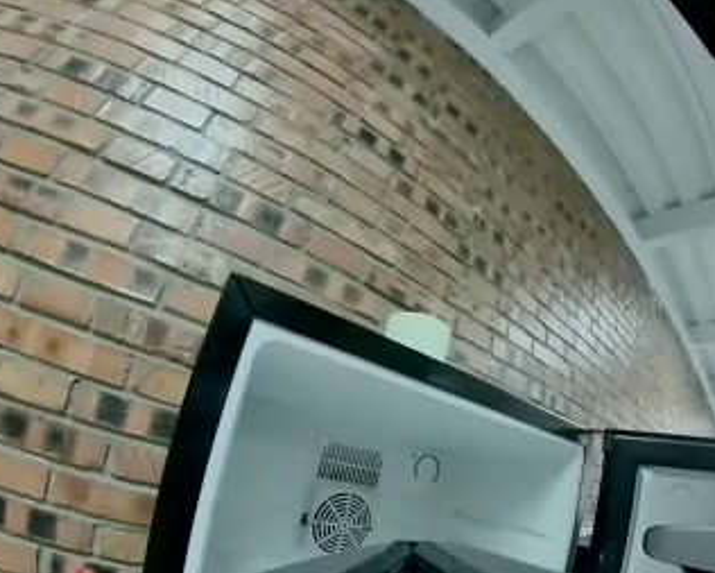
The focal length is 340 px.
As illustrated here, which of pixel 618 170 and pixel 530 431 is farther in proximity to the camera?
pixel 618 170

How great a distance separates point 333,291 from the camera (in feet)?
2.040

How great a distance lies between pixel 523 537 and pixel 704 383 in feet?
14.382

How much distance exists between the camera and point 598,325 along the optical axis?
1150 mm

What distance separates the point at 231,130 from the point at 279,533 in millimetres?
641

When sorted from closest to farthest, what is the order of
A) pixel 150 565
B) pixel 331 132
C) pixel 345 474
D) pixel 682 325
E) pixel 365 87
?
1. pixel 150 565
2. pixel 345 474
3. pixel 331 132
4. pixel 365 87
5. pixel 682 325

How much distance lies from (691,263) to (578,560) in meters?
2.915

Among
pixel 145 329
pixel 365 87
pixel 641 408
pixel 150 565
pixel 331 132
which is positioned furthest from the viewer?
pixel 641 408

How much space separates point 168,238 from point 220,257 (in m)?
0.083

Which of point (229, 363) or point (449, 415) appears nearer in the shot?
point (229, 363)

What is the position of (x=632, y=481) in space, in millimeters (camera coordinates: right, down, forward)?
(282, 184, 242)

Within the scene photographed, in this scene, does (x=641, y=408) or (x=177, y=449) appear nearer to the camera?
(x=177, y=449)

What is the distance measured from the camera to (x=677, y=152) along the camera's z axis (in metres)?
1.444

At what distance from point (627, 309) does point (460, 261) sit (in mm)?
1207

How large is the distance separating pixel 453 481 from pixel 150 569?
0.427 m

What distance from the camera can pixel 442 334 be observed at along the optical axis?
42.2 centimetres

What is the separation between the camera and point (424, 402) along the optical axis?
0.250 metres

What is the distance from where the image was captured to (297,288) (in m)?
0.589

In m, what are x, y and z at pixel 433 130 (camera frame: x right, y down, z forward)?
(0.186, -0.415, 0.890)

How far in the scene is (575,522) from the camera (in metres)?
0.265

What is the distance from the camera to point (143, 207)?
0.506 meters

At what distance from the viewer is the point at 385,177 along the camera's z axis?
758 mm

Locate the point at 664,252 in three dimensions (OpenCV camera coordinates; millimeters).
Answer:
(2234, -400, 2032)
